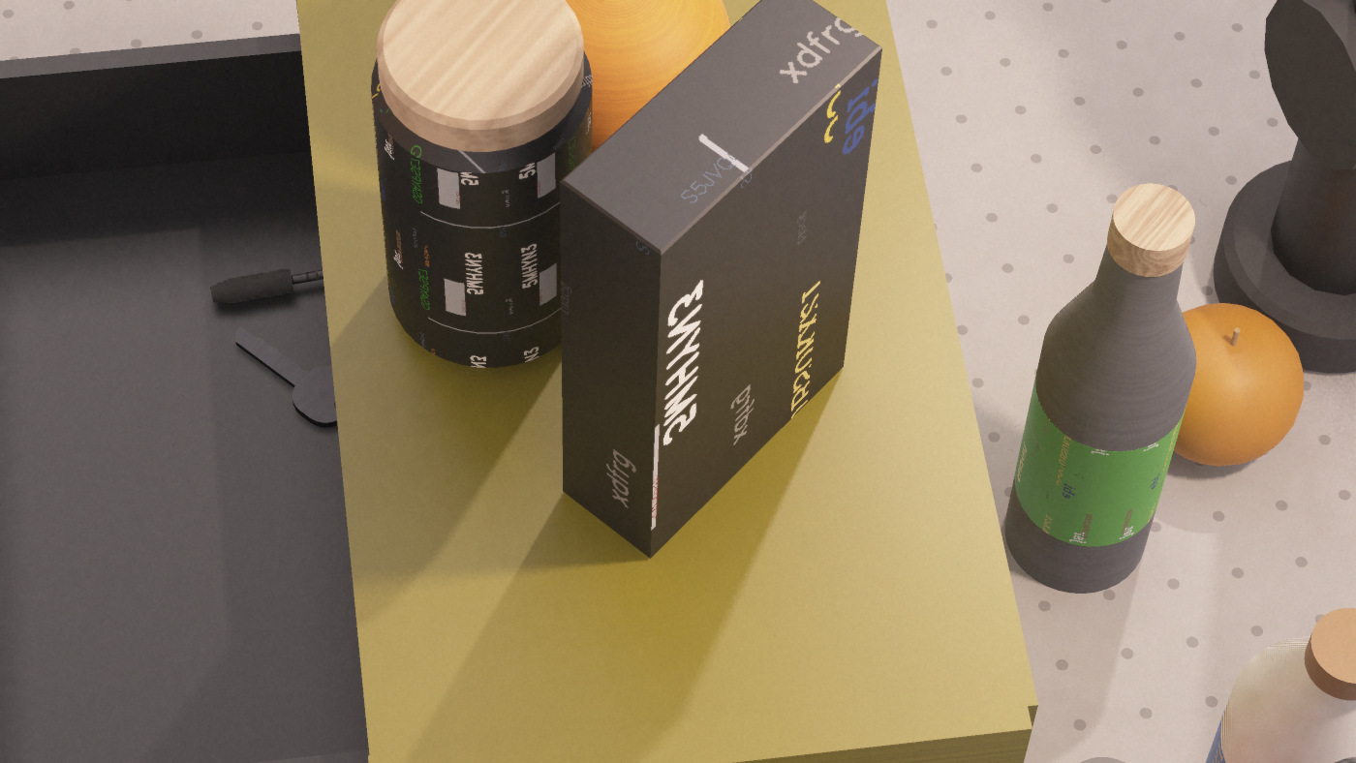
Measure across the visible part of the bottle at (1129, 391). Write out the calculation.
Physical size ≈ 5.9 cm
Endpoints: (1036, 371), (1186, 404)
Size in pixels = √((1186 − 1036)² + (404 − 371)²) = 154 px
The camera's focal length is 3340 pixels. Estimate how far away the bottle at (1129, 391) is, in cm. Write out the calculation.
Depth = focal length × physical size ÷ size in pixels = 3340 × 5.9 ÷ 154 = 128.0 cm
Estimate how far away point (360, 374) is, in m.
1.087
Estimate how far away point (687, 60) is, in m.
1.082
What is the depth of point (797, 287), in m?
1.012
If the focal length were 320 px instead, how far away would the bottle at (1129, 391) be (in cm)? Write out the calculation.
Depth = focal length × physical size ÷ size in pixels = 320 × 5.9 ÷ 154 = 12.3 cm
